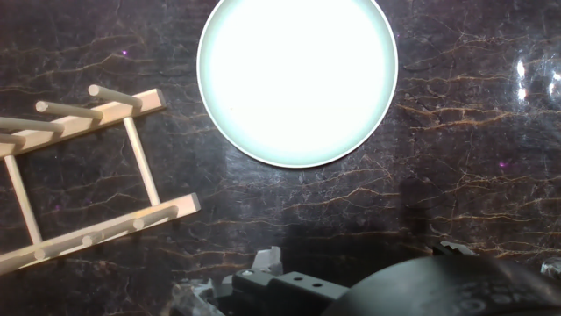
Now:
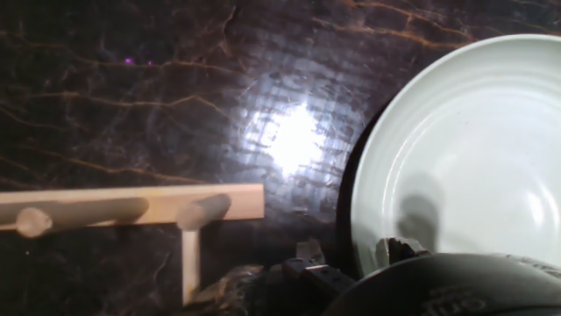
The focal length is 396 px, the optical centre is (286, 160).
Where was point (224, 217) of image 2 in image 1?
[142, 111]
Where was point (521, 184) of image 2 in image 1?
[299, 53]
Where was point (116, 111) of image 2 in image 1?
[75, 74]
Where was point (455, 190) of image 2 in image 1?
[264, 66]
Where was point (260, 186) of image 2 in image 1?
[155, 90]
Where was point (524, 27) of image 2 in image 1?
out of view
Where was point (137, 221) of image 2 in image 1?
[100, 124]
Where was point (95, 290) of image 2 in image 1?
[94, 166]
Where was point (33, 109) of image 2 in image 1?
[34, 85]
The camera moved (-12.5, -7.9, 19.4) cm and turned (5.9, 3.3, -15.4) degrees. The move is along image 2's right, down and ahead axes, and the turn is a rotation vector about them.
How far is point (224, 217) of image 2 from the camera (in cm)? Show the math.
Match in image 1: (142, 111)
Lens distortion: small
Without the rotation = (142, 111) rotated by (-5.9, -3.3, 15.4) degrees = (131, 111)
Parallax in y = 111 − 217 = -106 px
Pixels from centre = 111 − 160 = -49 px
Depth = (focal length × move down − pixels from centre × move ahead) ÷ parallax = (396 × (-7.9) − (-49) × 19.4) ÷ (-106) = (-3128.4 − (-950.6)) ÷ (-106) = -2177.8 ÷ (-106) = 20.5 cm
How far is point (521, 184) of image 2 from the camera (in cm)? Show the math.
Match in image 1: (299, 53)
Lens distortion: small
Without the rotation = (299, 53) rotated by (-5.9, -3.3, 15.4) degrees = (298, 99)
Parallax in x = 298 − 521 = -223 px
Pixels from centre = 298 − 286 = 12 px
Depth = (focal length × move right − pixels from centre × move ahead) ÷ parallax = (396 × (-12.5) − 12 × 19.4) ÷ (-223) = (-4950 − 232.8) ÷ (-223) = -5182.8 ÷ (-223) = 23.2 cm
